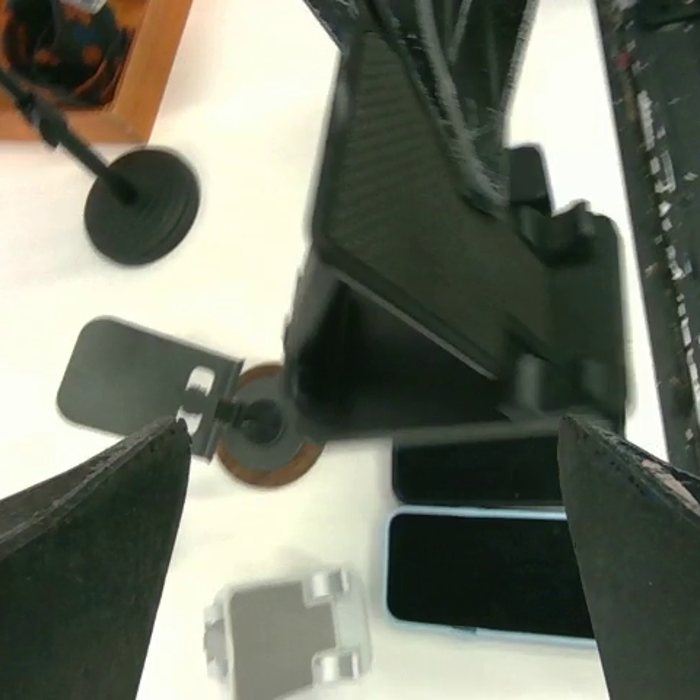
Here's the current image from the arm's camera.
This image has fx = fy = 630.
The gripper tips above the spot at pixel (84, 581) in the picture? Yes
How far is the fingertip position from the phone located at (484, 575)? Approx. 28.0 centimetres
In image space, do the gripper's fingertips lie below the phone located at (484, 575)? No
